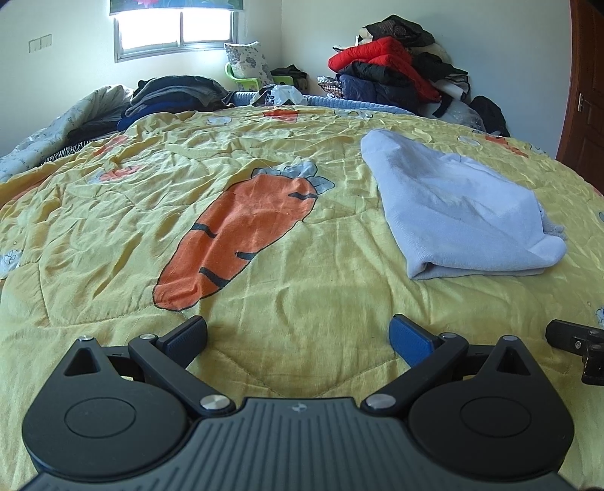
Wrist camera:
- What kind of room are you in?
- A bedroom
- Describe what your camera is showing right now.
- Your open gripper is over a bed with a yellow carrot-print quilt, where a pale folded cloth lies on the right, with piles of clothes and a bright window in the background.
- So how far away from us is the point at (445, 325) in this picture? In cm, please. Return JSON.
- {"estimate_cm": 14.9}
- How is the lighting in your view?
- Daylight comes in through the window, which looks overexposed, while the rest of the room is clearly visible.
